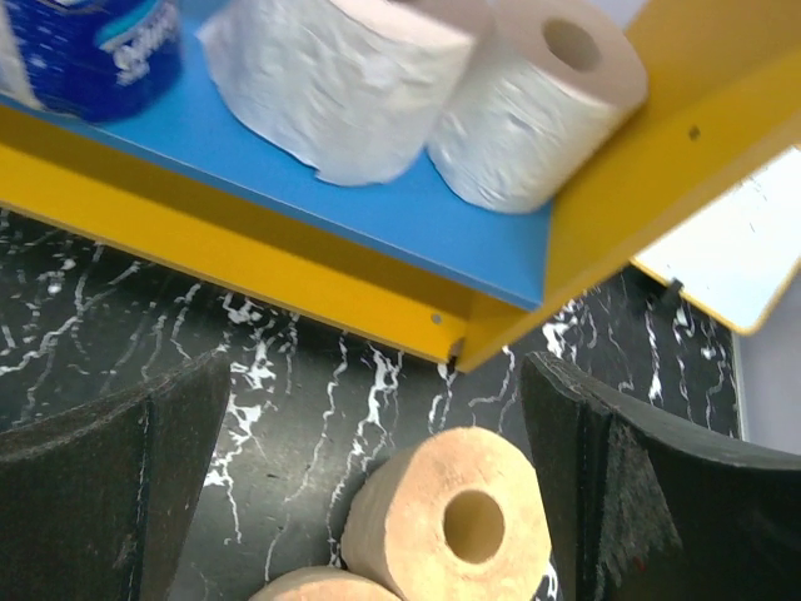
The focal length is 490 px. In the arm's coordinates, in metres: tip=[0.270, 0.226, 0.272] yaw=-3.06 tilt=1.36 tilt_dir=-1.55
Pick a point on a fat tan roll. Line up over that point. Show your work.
Fat tan roll: pixel (434, 545)
Going straight down, the gripper lands at: (292, 477)
Offset right in the picture ≈ 0.073 m
Offset up in the picture ≈ -0.048 m
Picture right, in the arm's axes = (cos(yaw), sin(yaw)) = (cos(-3.06), sin(-3.06)) = (-0.997, -0.082)
Picture up, in the arm's axes = (-sin(yaw), cos(yaw)) = (0.082, -0.997)
Move = offset right × picture right + offset up × picture up = 0.073 × (-0.997, -0.082) + (-0.048) × (0.082, -0.997) = (-0.077, 0.042) m
Target = tip + move = (0.270, 0.226) + (-0.077, 0.042) = (0.193, 0.268) m
Length of the move = √((-0.077)² + 0.042²) = 0.088 m
Lined up to begin with (within 0.02 m)? 0.088 ≥ 0.02, so no
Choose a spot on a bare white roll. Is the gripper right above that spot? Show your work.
Bare white roll: pixel (555, 80)
Going straight down, the gripper lands at: (292, 477)
Offset right in the picture ≈ 0.098 m
Offset up in the picture ≈ 0.170 m
Picture right, in the arm's axes = (cos(yaw), sin(yaw)) = (cos(-3.06), sin(-3.06)) = (-0.997, -0.082)
Picture up, in the arm's axes = (-sin(yaw), cos(yaw)) = (0.082, -0.997)
Move = offset right × picture right + offset up × picture up = 0.098 × (-0.997, -0.082) + 0.170 × (0.082, -0.997) = (-0.084, -0.178) m
Target = tip + move = (0.270, 0.226) + (-0.084, -0.178) = (0.186, 0.048) m
Length of the move = √((-0.084)² + (-0.178)²) = 0.197 m
Lined up (within 0.02 m)? 0.197 ≥ 0.02, so no
